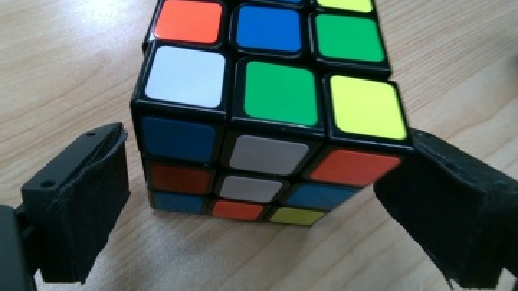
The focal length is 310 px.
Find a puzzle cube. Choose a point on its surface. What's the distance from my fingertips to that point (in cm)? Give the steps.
Where the fingertips would meet: at (246, 156), depth ≈ 11.4 cm
Puzzle cube: at (268, 98), depth ≈ 5.6 cm
Ahead = object depth − fingertip depth = 5.6 − 11.4 = -5.8 cm
Right of the fingertips ≈ -0.1 cm
Down from the fingertips ≈ -1.4 cm
Straight-line distance = √(ahead² + right² + down²) = √((-5.8)² + (-0.1)² + (-1.4)²) = 6.0 cm
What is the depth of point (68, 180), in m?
0.064
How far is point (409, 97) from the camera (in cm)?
14.0
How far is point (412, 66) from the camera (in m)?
0.150
